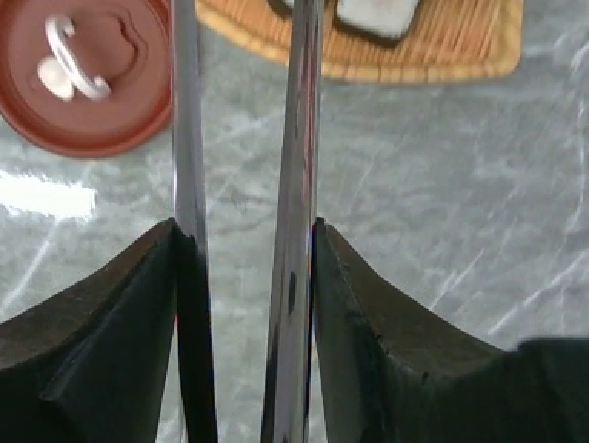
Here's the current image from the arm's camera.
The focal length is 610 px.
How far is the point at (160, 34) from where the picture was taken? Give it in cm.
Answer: About 32.0 cm
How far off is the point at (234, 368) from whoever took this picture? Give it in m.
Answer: About 0.396 m
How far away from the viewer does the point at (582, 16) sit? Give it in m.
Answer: About 0.359 m
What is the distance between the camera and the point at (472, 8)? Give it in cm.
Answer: About 32.5 cm
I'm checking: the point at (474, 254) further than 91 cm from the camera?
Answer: No
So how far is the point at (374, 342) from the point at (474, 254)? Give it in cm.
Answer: About 33.2 cm
